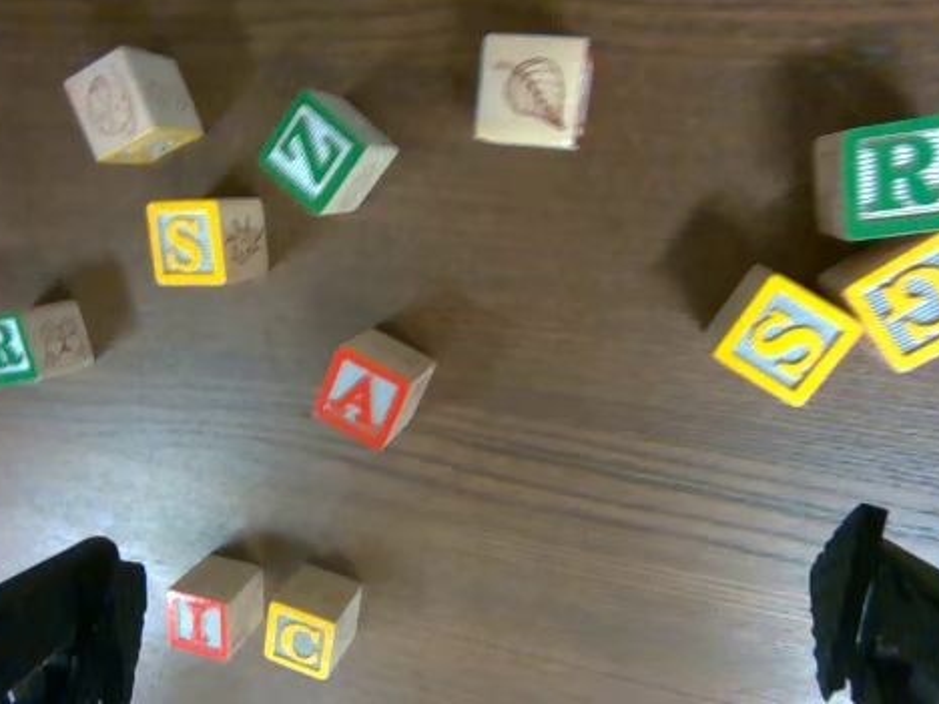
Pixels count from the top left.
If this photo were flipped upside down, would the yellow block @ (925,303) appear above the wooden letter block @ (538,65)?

Yes

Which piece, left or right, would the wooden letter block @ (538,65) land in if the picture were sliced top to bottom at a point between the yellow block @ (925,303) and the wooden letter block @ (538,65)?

Left

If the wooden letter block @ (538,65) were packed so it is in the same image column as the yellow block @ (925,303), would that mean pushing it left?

No

